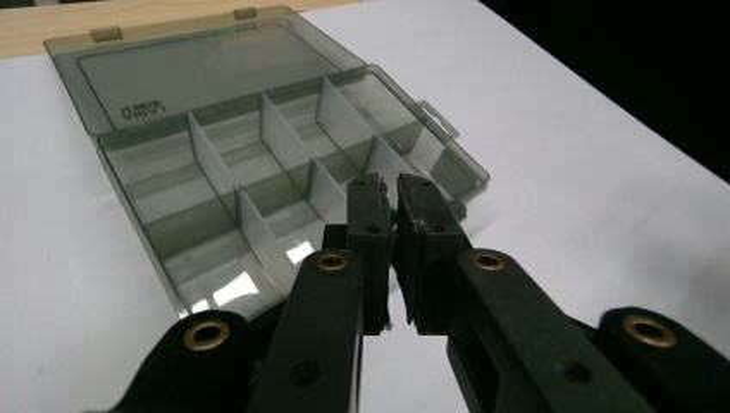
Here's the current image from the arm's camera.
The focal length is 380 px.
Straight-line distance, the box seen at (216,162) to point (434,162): 15 cm.
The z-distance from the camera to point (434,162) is 28 cm.
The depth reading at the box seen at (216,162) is 21 cm.
